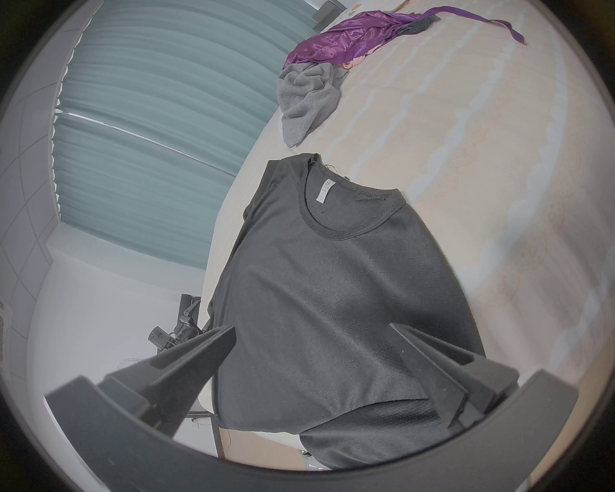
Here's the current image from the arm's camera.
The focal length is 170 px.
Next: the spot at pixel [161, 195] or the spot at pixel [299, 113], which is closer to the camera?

spot at pixel [299, 113]

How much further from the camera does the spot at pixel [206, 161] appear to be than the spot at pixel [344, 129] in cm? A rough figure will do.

111

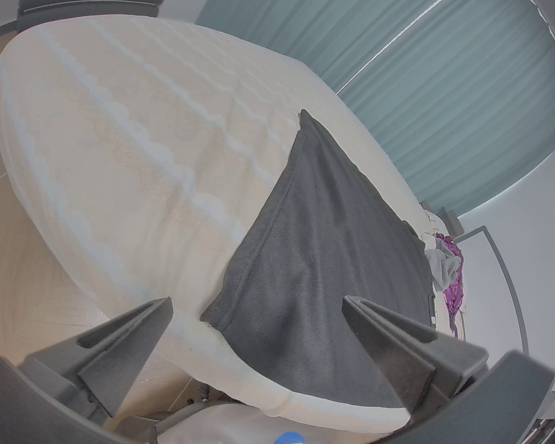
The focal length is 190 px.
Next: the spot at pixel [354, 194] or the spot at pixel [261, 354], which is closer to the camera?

spot at pixel [261, 354]

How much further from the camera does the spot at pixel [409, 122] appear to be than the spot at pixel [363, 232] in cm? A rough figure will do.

98

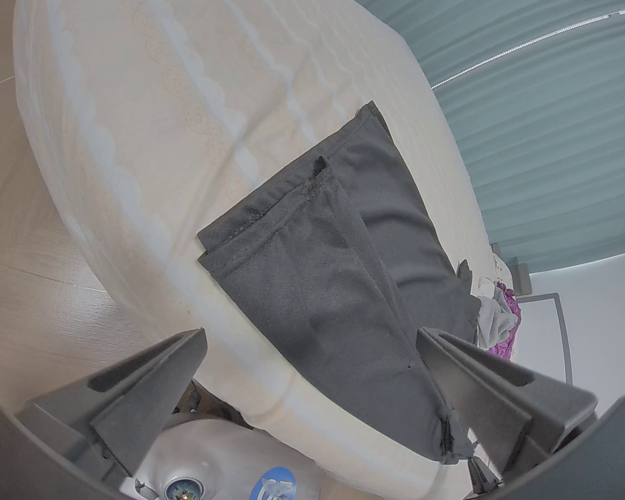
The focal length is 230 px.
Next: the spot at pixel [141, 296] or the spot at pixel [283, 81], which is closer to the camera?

spot at pixel [141, 296]

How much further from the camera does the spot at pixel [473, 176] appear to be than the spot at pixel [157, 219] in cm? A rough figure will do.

130

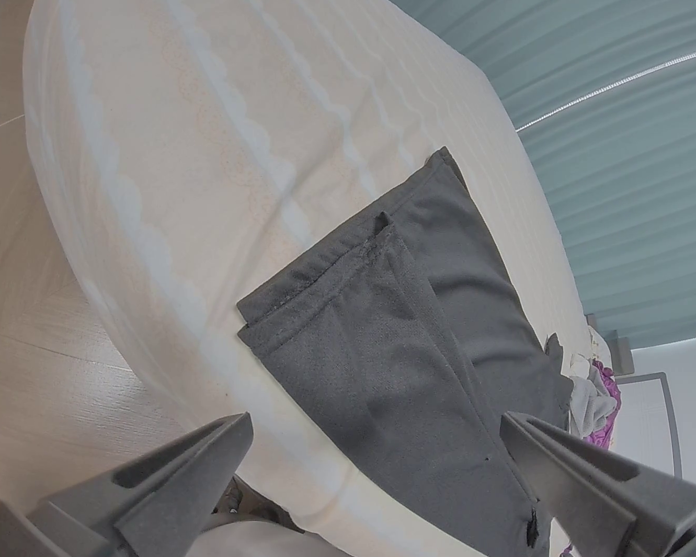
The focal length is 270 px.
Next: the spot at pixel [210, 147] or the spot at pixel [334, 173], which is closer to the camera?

spot at pixel [210, 147]

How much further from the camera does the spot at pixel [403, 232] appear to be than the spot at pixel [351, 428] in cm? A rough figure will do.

7

